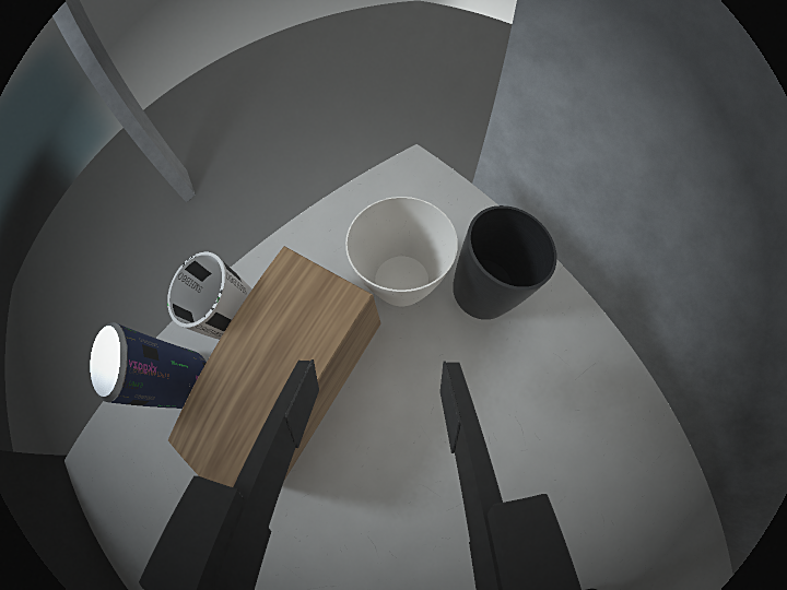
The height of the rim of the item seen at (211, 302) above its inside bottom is 8.9 cm.
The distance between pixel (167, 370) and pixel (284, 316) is 13.0 cm.
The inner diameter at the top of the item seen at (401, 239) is 8.2 cm.
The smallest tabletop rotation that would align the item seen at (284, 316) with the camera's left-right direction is 60 degrees.
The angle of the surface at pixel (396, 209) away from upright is 7 degrees.
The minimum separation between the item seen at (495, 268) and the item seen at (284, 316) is 7.2 cm.
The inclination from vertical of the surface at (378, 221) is 9 degrees.
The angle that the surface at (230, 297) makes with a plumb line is 1 degree.
